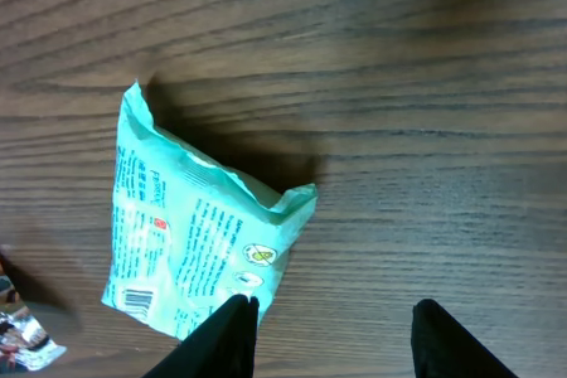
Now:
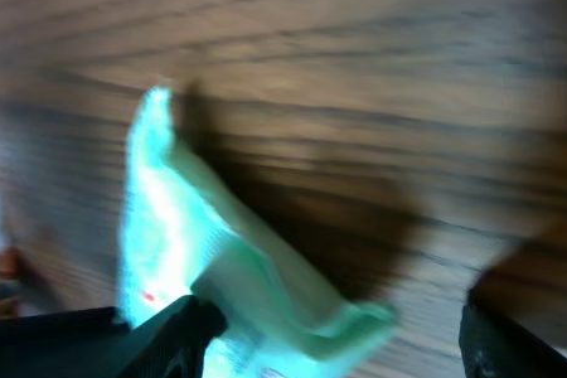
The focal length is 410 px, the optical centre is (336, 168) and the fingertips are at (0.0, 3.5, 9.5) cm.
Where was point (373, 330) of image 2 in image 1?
[305, 203]
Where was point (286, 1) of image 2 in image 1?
[211, 11]
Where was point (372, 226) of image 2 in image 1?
[292, 146]
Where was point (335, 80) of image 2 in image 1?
[251, 56]
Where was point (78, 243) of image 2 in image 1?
[65, 226]
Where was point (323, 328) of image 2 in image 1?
[273, 208]
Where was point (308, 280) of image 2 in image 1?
[258, 185]
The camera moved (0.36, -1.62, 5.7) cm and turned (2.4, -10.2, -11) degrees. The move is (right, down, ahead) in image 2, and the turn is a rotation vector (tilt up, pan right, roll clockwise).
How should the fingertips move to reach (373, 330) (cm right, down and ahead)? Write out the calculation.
In image 1: (305, 203)
Lens distortion: small
Corrected for the turn = (305, 203) rotated by (-2.4, 10.2, 11) degrees = (370, 221)
Disparity in y = 221 − 330 = -109 px
Pixels from centre = 221 − 168 = 53 px
Depth = (focal length × move down − pixels from centre × move ahead) ÷ disparity = (410 × (-1.62) − 53 × 5.7) ÷ (-109) = (-664.2 − 302.1) ÷ (-109) = -966.3 ÷ (-109) = 8.9 cm
Right of the camera = (x − centre x) × depth ÷ focal length = (373 − 336) × 8.9 ÷ 410 = 0.8 cm
Down from the camera = (y − centre y) × depth ÷ focal length = (330 − 168) × 8.9 ÷ 410 = 3.5 cm
Offset = (right, down, depth) − fingertips = (0.8, 3.5, 8.9) − (0.0, 3.5, 9.5) = (0.8, 0.0, -0.6) cm
Would the fingertips close on that exact spot? yes
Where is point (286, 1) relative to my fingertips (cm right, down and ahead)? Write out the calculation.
In image 1: (211, 11)
Lens distortion: small
Corrected for the turn = (211, 11) rotated by (-2.4, 10.2, 11) degrees = (317, 22)
Disparity in x = 317 − 286 = 31 px
Pixels from centre = 317 − 336 = -19 px
Depth = (focal length × move right − pixels from centre × move ahead) ÷ disparity = (410 × 0.36 − (-19) × 5.7) ÷ 31 = (147.6 − (-108.3)) ÷ 31 = 255.9 ÷ 31 = 8.3 cm
Right of the camera = (x − centre x) × depth ÷ focal length = (286 − 336) × 8.3 ÷ 410 = -1.0 cm
Down from the camera = (y − centre y) × depth ÷ focal length = (1 − 168) × 8.3 ÷ 410 = -3.4 cm
Offset = (right, down, depth) − fingertips = (-1.0, -3.4, 8.3) − (0.0, 3.5, 9.5) = (-1.0, -6.9, -1.2) cm
Would the fingertips close on that exact spot? no
